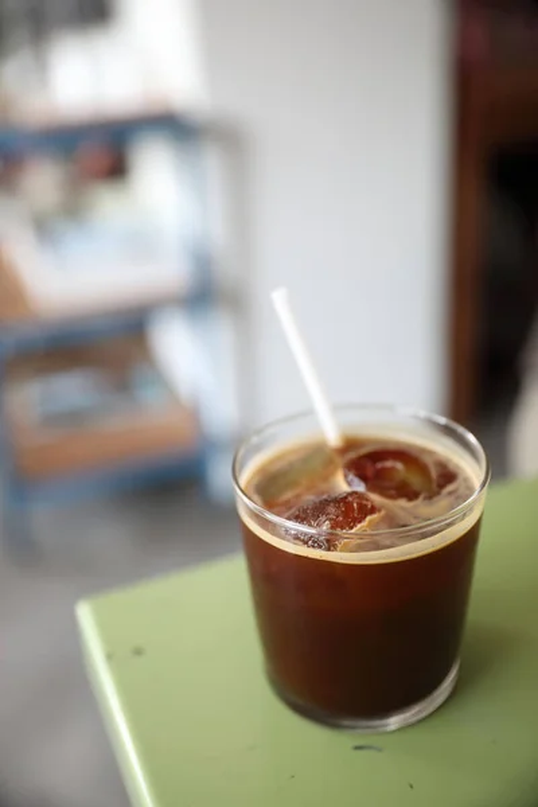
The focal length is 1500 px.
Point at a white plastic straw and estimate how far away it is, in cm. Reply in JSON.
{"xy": [307, 367], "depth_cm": 48.7}
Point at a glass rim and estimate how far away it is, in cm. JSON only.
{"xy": [382, 409], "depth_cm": 51.7}
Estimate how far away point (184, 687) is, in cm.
49.3
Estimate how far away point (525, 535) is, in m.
0.556
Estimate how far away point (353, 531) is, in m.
0.440
